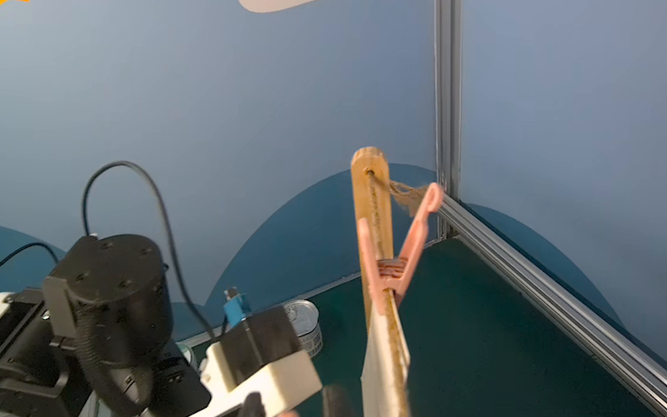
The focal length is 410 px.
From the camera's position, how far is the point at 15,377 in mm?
265

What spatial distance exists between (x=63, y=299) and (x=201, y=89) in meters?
0.437

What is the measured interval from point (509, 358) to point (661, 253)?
254 millimetres

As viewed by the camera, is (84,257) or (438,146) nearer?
(84,257)

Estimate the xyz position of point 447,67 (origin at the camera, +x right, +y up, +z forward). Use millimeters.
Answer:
(197, 233, 735)

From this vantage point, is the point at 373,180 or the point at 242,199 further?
the point at 242,199

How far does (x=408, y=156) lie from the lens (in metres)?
0.814

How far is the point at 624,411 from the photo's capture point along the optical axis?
2.000 feet

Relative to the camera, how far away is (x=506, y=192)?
0.737m

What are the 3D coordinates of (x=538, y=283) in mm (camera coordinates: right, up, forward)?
(313, -107, 679)

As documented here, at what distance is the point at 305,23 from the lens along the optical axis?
24.45 inches

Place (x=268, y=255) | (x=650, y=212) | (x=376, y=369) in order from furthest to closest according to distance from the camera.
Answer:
(x=268, y=255)
(x=650, y=212)
(x=376, y=369)

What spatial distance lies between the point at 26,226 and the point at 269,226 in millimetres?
401

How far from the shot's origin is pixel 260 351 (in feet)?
0.666

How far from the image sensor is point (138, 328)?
0.771 feet

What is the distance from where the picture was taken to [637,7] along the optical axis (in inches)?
18.06

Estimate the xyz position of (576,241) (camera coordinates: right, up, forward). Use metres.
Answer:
(0.348, -0.043, 0.639)

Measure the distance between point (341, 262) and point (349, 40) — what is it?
41.9 cm

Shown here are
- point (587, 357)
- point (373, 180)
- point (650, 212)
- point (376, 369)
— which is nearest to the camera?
point (376, 369)

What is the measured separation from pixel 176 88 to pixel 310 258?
0.408m

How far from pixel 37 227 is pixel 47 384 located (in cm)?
43.2

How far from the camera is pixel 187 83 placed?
1.935 feet

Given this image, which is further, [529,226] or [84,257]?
[529,226]
